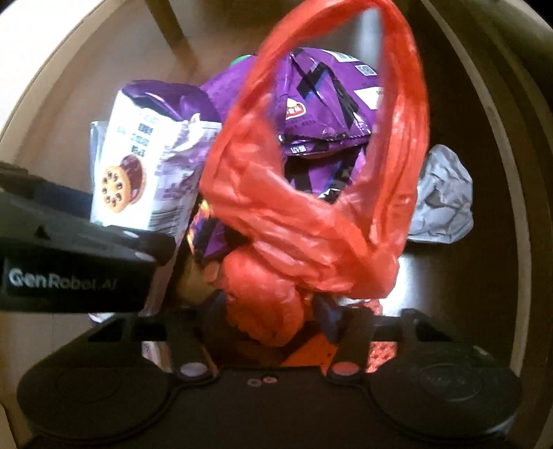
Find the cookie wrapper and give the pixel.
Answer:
(138,166)

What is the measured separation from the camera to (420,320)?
0.257 ft

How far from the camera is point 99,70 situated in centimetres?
40.4

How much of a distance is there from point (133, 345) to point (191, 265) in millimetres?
168

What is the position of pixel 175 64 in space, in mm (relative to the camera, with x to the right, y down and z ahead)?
(-160, -282, 334)

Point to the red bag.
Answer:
[311, 193]

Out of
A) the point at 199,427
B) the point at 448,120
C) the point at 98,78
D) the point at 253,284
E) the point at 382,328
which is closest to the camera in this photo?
the point at 199,427

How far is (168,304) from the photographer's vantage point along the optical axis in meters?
0.227

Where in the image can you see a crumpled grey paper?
(442,197)

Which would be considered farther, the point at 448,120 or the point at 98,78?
the point at 98,78

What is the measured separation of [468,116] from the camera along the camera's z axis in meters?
0.223

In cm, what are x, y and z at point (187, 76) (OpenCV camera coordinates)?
(-12.6, -23.5, 31.5)

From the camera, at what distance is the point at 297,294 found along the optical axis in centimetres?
11.7

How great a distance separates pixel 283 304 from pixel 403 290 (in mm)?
135

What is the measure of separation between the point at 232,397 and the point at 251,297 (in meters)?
0.071

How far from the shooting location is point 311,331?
0.200 m

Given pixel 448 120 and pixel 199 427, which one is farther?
pixel 448 120

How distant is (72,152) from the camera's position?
0.332 meters

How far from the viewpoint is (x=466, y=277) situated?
0.604 ft

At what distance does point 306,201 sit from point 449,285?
0.184 m
